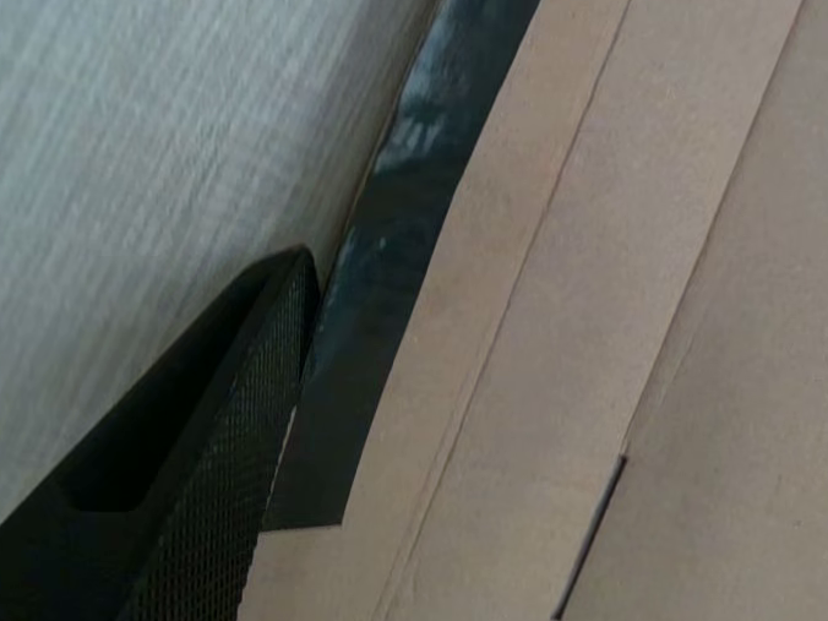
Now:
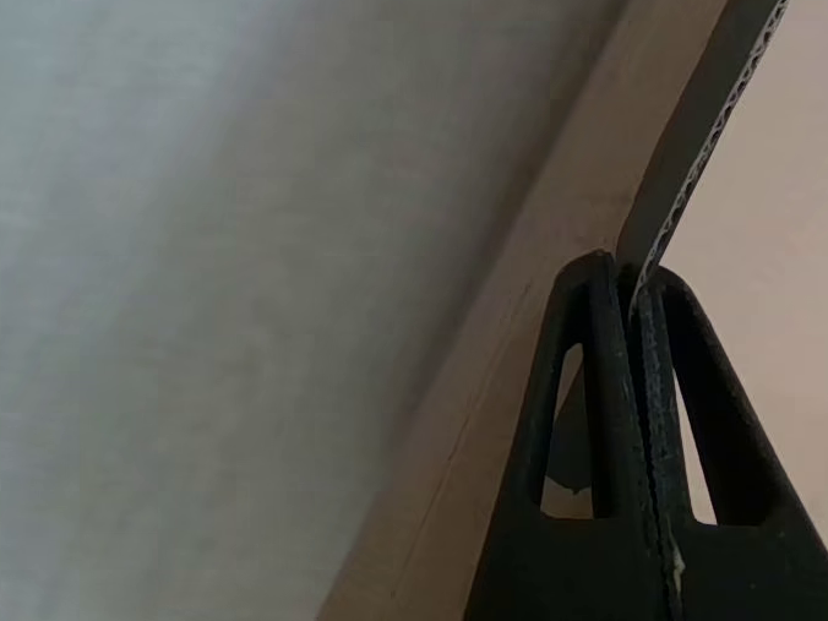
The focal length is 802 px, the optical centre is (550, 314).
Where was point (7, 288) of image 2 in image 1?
[100, 64]
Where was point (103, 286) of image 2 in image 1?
[262, 76]
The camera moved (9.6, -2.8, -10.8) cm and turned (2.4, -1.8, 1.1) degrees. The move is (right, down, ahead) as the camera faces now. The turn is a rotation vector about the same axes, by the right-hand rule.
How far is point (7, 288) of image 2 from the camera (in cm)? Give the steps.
In image 1: (100, 64)
Lens distortion: small
Without the rotation = (100, 64) rotated by (-2.4, 1.8, -1.1) degrees = (133, 112)
Shift in y = 112 − 288 = -176 px
Pixels from centre = 112 − 314 = -202 px
Depth = (focal length × move down − pixels from centre × move ahead) ÷ shift = (802 × (-2.8) − (-202) × (-10.8)) ÷ (-176) = (-2245.6 − 2181.6) ÷ (-176) = -4427.2 ÷ (-176) = 25.2 cm
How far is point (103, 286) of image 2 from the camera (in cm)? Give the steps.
In image 1: (262, 76)
Lens distortion: small
Without the rotation = (262, 76) rotated by (-2.4, 1.8, -1.1) degrees = (289, 120)
Shift in x = 289 − 103 = 186 px
Pixels from centre = 289 − 550 = -261 px
Depth = (focal length × move right − pixels from centre × move ahead) ÷ shift = (802 × 9.6 − (-261) × (-10.8)) ÷ 186 = (7699.2 − 2818.8) ÷ 186 = 4880.4 ÷ 186 = 26.2 cm
